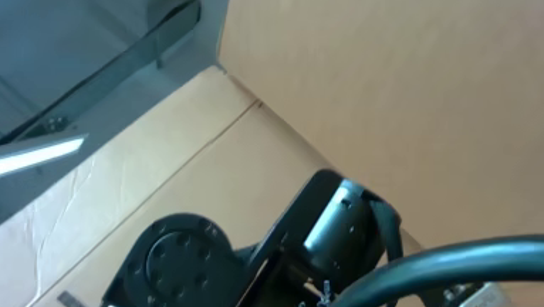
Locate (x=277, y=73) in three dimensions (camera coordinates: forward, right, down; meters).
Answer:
(0.923, 0.014, -0.158)

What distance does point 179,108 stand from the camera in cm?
112.3

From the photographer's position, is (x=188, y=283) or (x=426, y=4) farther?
(x=426, y=4)

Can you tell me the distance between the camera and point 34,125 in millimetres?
3902

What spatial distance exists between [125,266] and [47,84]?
4.237 meters

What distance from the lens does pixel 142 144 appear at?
106.7cm

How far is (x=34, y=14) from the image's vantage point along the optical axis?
12.013 feet

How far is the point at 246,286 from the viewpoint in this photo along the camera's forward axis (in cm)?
26.4

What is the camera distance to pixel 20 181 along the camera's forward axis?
3.792 metres

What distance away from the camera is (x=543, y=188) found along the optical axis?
618 millimetres

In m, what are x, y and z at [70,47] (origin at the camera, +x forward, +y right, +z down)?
(4.087, -1.669, -0.882)

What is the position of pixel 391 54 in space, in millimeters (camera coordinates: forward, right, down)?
(664, 176, -145)

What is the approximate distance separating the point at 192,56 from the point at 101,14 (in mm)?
882

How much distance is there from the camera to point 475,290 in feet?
0.958

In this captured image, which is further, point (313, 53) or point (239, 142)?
point (239, 142)

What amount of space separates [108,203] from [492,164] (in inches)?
29.34

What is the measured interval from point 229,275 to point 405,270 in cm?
20.7

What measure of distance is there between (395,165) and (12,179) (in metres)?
3.697

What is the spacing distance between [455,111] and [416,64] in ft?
0.291

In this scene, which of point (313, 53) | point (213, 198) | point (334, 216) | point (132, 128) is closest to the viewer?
point (334, 216)

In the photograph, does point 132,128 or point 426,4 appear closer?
point 426,4

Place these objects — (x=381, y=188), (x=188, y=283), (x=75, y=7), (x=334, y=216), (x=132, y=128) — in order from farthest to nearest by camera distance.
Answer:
(x=75, y=7) → (x=132, y=128) → (x=381, y=188) → (x=334, y=216) → (x=188, y=283)

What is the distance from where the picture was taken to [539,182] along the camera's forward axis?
61.7 cm
